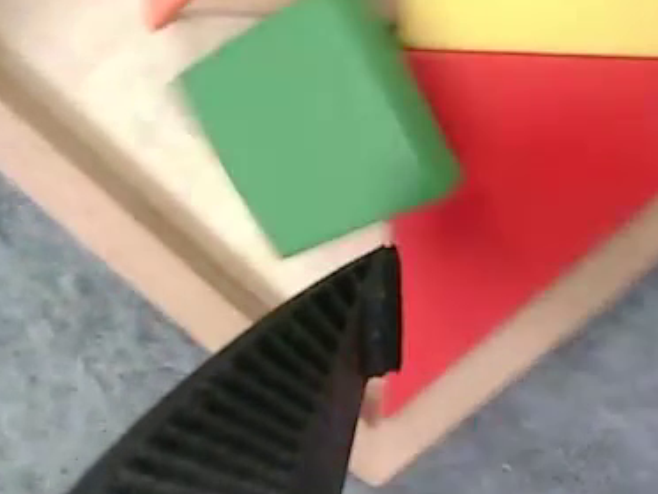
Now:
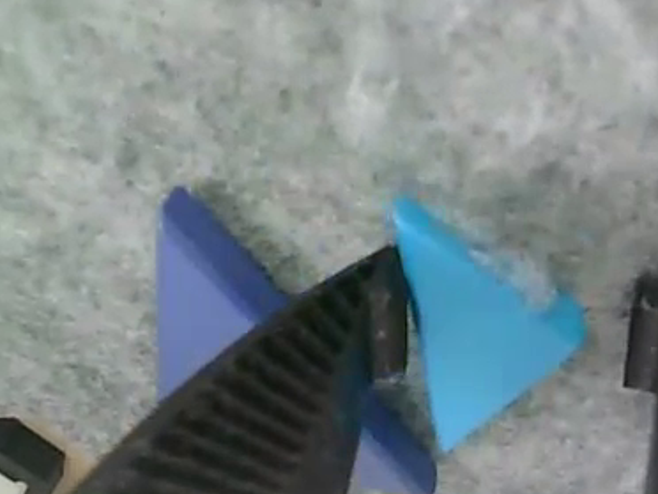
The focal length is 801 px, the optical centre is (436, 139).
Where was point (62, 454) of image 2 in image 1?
out of view
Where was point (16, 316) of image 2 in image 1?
out of view
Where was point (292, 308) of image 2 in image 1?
on the gripper
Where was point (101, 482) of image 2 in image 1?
on the gripper
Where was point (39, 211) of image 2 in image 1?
out of view
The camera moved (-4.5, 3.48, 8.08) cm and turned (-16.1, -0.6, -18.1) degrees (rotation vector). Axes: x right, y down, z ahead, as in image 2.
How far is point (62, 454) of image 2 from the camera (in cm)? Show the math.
In image 1: out of view, so can't triangulate
Depth ≈ 15.3 cm
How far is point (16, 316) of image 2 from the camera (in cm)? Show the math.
In image 1: out of view, so can't triangulate
Depth ≈ 13.4 cm
